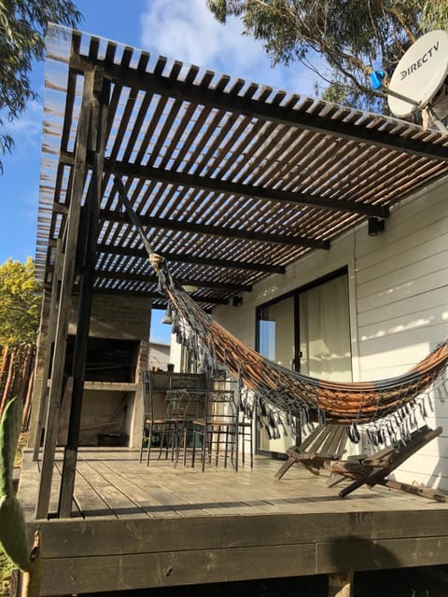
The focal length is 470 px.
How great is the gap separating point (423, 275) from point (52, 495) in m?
3.08

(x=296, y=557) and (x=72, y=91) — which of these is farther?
(x=72, y=91)

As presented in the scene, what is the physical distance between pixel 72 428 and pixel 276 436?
1.03 metres

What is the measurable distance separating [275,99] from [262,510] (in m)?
2.22

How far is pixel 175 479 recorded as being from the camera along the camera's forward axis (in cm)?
325

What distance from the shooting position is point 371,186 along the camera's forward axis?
3.93m

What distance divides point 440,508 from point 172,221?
3176 millimetres

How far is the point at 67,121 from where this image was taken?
9.71 feet

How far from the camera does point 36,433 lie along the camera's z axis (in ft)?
12.8

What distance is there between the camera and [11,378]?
839 cm

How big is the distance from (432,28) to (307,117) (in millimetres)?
4899

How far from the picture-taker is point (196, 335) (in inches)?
96.1

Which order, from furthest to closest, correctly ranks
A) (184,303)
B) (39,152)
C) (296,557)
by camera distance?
(39,152)
(184,303)
(296,557)

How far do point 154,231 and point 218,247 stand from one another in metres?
0.82

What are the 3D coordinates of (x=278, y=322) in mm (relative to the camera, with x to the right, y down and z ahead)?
(724, 316, 6285)

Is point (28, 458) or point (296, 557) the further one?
point (28, 458)

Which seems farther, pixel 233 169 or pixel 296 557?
pixel 233 169

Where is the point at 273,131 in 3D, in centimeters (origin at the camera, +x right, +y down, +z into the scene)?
(33, -112, 316)

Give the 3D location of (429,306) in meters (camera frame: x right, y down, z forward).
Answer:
(1.61, 0.06, 3.70)

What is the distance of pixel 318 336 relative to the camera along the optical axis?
534cm

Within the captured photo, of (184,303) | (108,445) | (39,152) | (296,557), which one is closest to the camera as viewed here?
(296,557)

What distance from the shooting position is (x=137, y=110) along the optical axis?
2920 mm

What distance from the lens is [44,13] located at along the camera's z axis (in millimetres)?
6898
